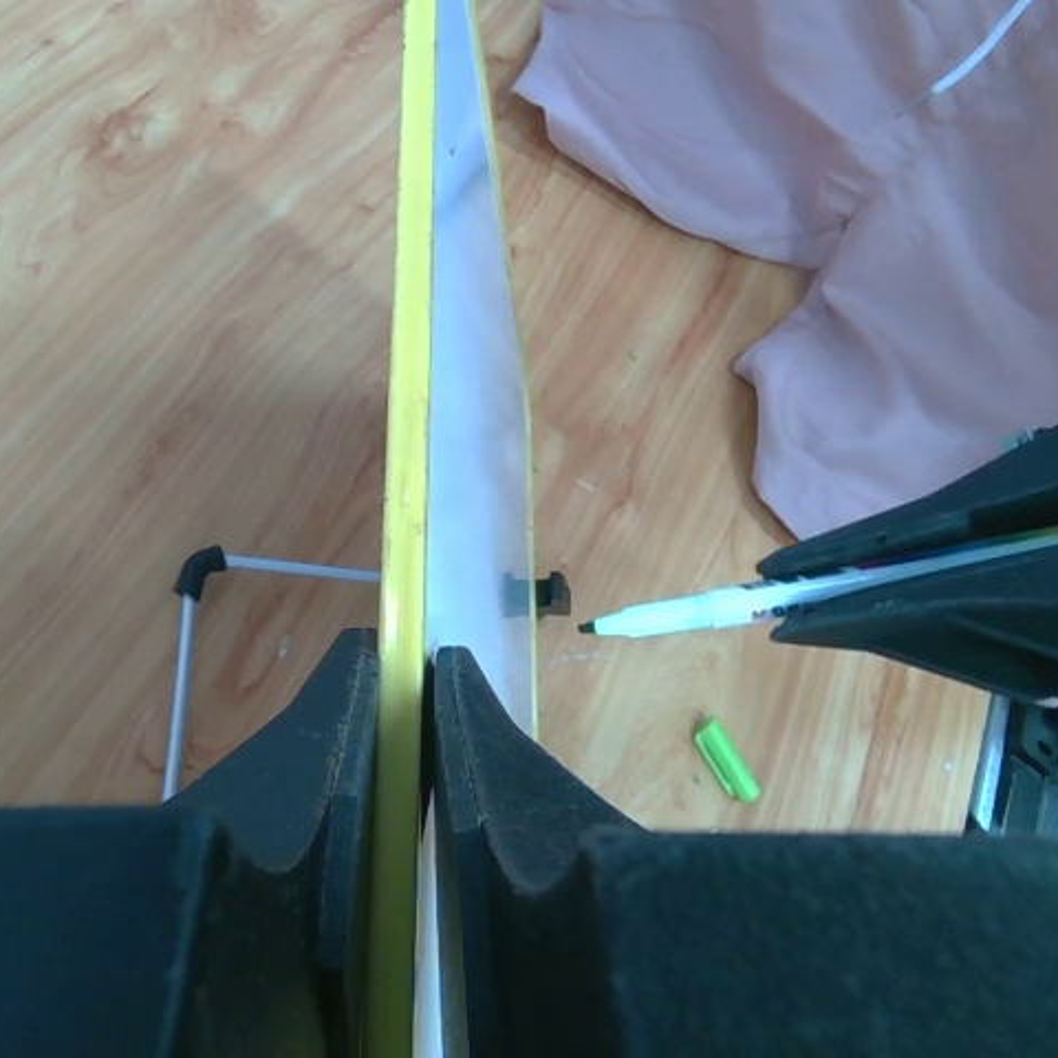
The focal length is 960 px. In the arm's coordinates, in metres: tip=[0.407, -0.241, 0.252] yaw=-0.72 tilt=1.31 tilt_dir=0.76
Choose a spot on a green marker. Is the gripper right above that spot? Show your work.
Green marker: pixel (732, 772)
Where the gripper would land: (198, 832)
Offset right in the picture ≈ 0.244 m
Offset up in the picture ≈ 0.041 m
Picture right, in the arm's axes = (cos(yaw), sin(yaw)) = (cos(-0.72), sin(-0.72)) = (0.752, -0.659)
Picture up, in the arm's axes = (-sin(yaw), cos(yaw)) = (0.659, 0.752)
Move = offset right × picture right + offset up × picture up = 0.244 × (0.752, -0.659) + 0.041 × (0.659, 0.752) = (0.211, -0.130) m
New position = tip + move = (0.407, -0.241) + (0.211, -0.130) = (0.618, -0.371) m
Length of the move = √(0.211² + (-0.130)²) = 0.248 m
Lined up (within 0.02 m)? 0.248 ≥ 0.02, so no
